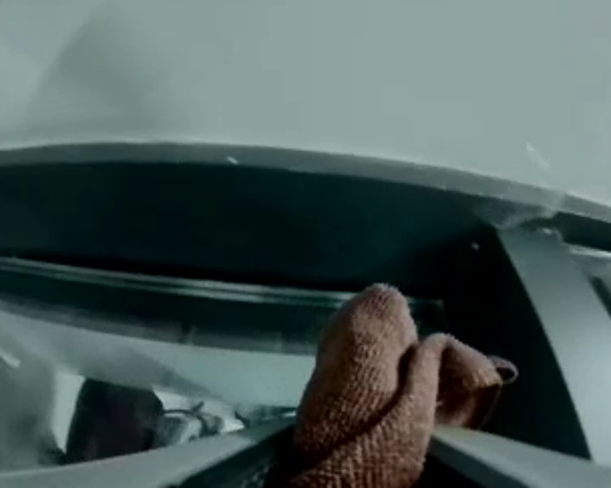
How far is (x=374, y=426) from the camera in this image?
0.220 feet

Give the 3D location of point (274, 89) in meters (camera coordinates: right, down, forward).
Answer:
(-0.022, -0.099, 0.186)

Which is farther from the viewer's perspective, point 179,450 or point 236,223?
point 236,223

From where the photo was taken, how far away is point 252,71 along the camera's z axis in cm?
18.2

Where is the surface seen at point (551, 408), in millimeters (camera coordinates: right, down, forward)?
(114, 78, 103)

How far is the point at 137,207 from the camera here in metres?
0.208

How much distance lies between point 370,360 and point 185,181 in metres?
0.162

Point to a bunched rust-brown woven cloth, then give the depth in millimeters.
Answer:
(372, 388), 74 millimeters

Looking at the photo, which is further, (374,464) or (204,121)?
(204,121)

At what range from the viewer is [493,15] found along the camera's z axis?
0.458 feet

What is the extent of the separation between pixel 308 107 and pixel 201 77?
73 millimetres

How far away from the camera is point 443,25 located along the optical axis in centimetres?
15.0

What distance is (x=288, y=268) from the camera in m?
0.227

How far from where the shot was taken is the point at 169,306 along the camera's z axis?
0.897ft

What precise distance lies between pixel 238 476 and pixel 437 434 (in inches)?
2.23

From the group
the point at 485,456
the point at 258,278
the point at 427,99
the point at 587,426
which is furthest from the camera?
the point at 258,278

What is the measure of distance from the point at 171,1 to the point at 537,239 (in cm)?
28.6

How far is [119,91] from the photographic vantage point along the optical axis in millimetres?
194
